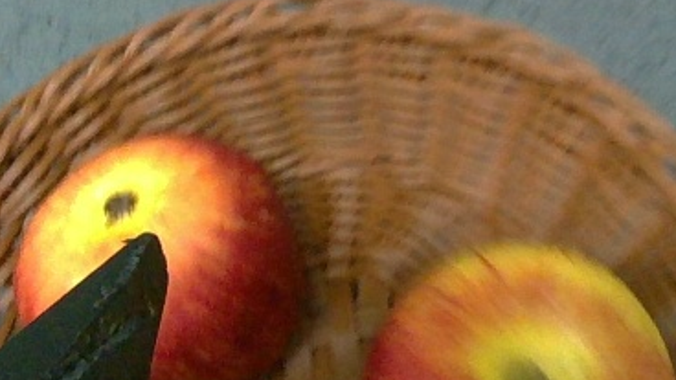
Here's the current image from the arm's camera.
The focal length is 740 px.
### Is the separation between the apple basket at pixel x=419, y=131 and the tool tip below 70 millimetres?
nope

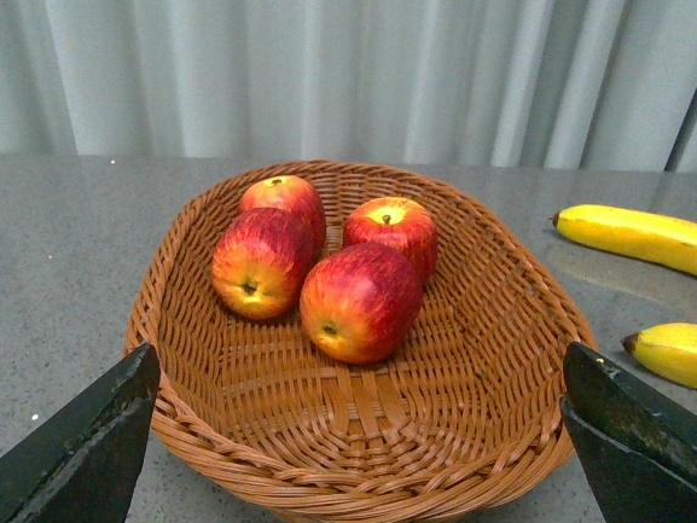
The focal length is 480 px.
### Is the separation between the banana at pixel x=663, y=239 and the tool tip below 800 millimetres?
yep

